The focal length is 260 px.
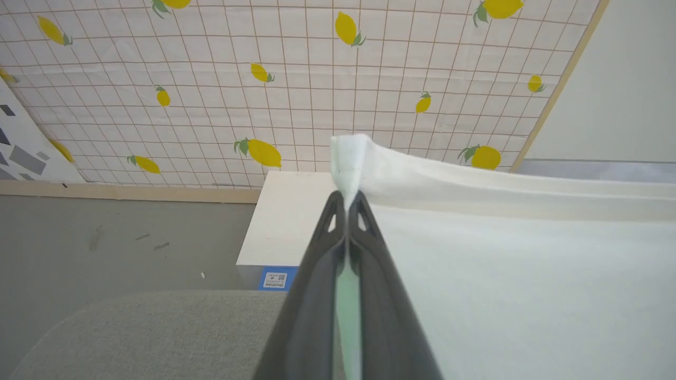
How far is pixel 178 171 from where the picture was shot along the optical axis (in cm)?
74.8

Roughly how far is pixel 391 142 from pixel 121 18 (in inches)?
24.71

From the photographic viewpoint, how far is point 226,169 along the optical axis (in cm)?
74.0

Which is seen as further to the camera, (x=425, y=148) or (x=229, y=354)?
(x=425, y=148)

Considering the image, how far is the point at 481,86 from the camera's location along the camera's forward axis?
22.33 inches

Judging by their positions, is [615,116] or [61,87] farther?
[615,116]

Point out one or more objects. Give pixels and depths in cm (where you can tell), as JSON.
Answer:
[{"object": "white box", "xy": [285, 221], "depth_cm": 61.0}, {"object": "garment", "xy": [348, 159]}]

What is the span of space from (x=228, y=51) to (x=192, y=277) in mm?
557

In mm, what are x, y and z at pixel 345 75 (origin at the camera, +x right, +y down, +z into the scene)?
(20, -224, 558)

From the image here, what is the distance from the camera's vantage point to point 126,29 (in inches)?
19.48

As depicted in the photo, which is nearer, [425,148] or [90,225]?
[425,148]

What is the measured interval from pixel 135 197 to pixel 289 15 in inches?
30.01

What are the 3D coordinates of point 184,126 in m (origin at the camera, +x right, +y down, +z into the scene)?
(-0.381, -0.132, 0.646)

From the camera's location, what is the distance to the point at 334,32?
0.502 metres

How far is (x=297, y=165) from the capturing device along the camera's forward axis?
72.7 cm

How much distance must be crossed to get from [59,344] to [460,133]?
768 mm

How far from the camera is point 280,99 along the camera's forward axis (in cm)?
59.6

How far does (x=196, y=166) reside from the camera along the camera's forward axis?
73.6 centimetres
